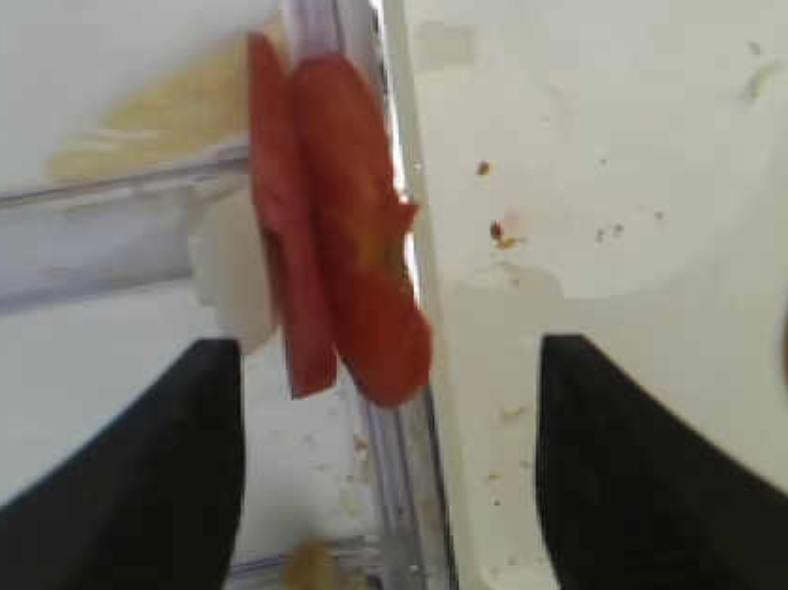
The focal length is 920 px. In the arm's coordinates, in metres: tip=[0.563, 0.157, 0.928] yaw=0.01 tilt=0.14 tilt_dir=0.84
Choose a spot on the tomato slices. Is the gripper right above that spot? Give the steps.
Tomato slices: pixel (337, 232)
Where the gripper would land: (345, 199)
Offset right in the picture ≈ -0.002 m
Offset up in the picture ≈ -0.010 m
Picture right, in the arm's axes = (cos(yaw), sin(yaw)) = (cos(0.01), sin(0.01)) = (1.000, 0.010)
Picture up, in the arm's axes = (-sin(yaw), cos(yaw)) = (-0.010, 1.000)
Move = offset right × picture right + offset up × picture up = -0.002 × (1.000, 0.010) + (-0.010) × (-0.010, 1.000) = (-0.002, -0.010) m
Goal = tip + move = (0.563, 0.157) + (-0.002, -0.010) = (0.561, 0.147) m
Distance to move = √((-0.002)² + (-0.010)²) = 0.010 m
Lined up (within 0.02 m)? 0.010 < 0.02, so yes
